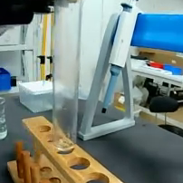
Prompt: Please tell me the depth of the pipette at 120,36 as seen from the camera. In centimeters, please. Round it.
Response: ~33 cm

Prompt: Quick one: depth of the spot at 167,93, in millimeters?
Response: ~3130 mm

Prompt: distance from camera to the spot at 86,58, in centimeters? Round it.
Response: ~287 cm

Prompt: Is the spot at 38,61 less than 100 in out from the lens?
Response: yes

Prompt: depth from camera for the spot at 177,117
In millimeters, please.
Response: ~2941 mm

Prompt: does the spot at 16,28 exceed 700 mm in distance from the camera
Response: yes

